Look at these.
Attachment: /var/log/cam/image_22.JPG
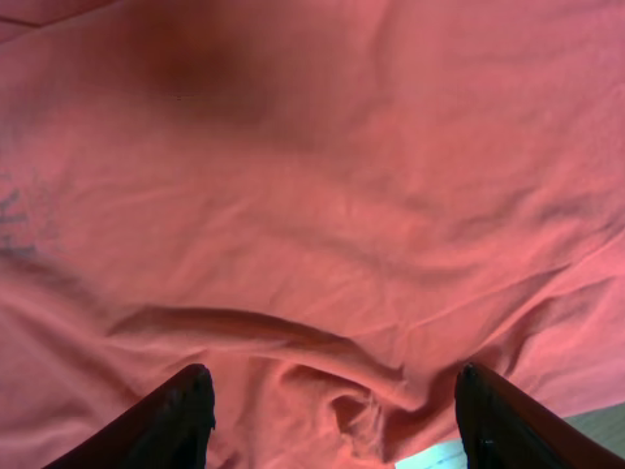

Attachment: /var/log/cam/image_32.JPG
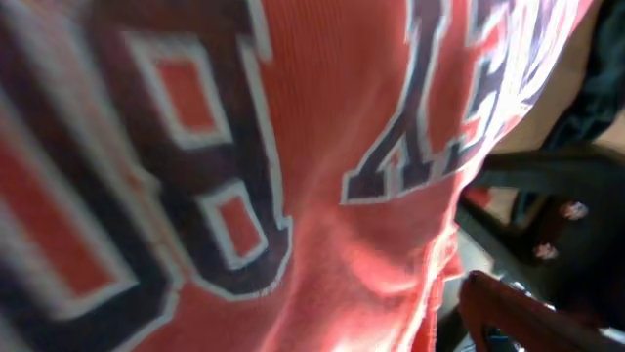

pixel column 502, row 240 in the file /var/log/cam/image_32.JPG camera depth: 0.144 meters
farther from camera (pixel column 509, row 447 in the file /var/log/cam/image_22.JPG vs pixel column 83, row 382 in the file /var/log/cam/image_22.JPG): pixel column 83, row 382 in the file /var/log/cam/image_22.JPG
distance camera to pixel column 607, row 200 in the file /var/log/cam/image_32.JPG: 0.119 meters
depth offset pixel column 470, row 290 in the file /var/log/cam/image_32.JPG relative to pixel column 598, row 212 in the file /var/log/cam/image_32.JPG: -0.032 meters
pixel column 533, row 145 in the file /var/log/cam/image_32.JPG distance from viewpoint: 0.361 meters
